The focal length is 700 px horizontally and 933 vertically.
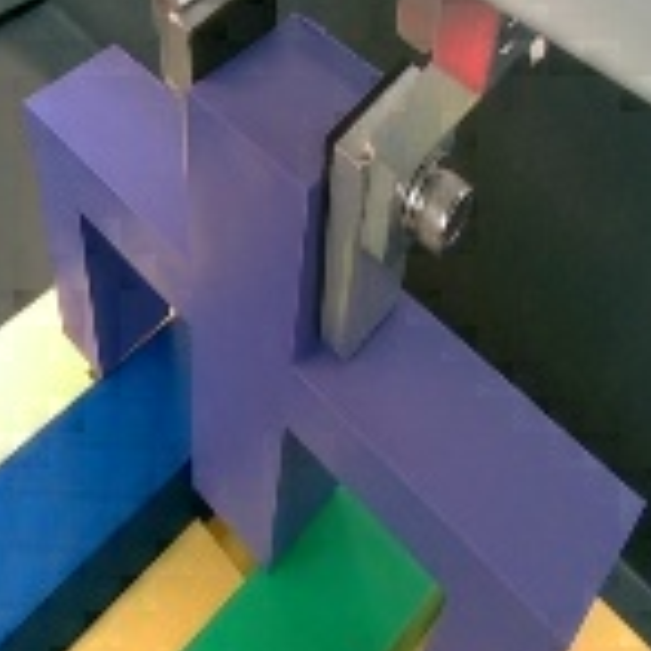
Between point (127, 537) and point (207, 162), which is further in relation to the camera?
point (127, 537)

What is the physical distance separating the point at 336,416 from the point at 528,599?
0.044m

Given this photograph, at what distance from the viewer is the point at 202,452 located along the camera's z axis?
0.186 meters

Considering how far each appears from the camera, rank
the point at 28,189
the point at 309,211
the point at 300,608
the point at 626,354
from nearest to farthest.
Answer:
the point at 309,211
the point at 300,608
the point at 626,354
the point at 28,189

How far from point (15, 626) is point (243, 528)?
0.207 feet

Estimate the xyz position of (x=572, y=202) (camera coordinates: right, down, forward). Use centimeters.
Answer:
(9.4, -3.5, 28.1)

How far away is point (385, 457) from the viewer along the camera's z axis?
0.447 feet

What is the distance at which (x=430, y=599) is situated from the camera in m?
0.191

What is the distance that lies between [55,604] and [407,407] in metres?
0.107

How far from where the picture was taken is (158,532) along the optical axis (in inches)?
8.16

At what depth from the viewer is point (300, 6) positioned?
13.09 inches

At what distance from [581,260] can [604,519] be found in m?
0.165

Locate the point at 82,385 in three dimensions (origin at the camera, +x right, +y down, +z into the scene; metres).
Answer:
(-0.088, 0.016, 0.245)

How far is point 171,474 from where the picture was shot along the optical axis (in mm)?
199

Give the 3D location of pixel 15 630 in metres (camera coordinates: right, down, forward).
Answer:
(-0.081, 0.060, 0.171)

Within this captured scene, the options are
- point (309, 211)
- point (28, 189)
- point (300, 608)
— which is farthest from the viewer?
point (28, 189)

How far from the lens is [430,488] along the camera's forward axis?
134 millimetres

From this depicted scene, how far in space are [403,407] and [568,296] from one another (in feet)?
0.565

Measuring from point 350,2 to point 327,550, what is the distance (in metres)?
0.194

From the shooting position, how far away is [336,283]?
131 millimetres

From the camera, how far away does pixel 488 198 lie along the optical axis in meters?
0.305

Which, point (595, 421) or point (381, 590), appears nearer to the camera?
point (381, 590)
